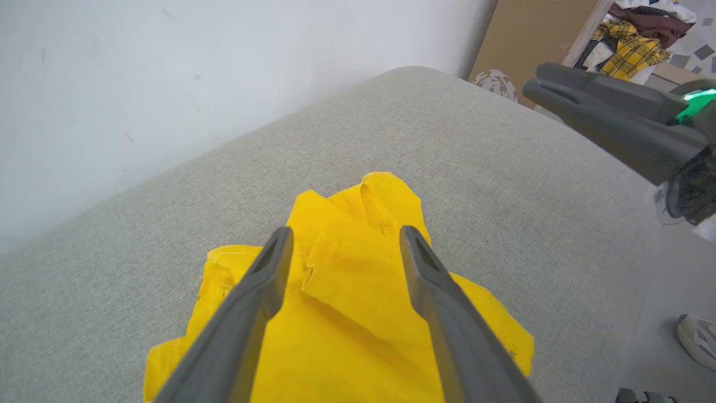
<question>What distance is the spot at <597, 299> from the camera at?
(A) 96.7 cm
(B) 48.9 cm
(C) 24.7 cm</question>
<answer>C</answer>
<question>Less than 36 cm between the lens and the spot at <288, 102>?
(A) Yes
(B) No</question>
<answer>B</answer>
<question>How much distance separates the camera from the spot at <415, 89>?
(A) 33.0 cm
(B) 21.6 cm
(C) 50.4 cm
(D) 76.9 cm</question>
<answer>C</answer>
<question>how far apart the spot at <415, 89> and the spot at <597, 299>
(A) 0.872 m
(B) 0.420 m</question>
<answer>B</answer>
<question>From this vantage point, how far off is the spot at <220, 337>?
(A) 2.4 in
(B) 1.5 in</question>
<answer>A</answer>
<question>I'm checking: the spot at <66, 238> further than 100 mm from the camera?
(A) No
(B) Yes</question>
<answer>B</answer>
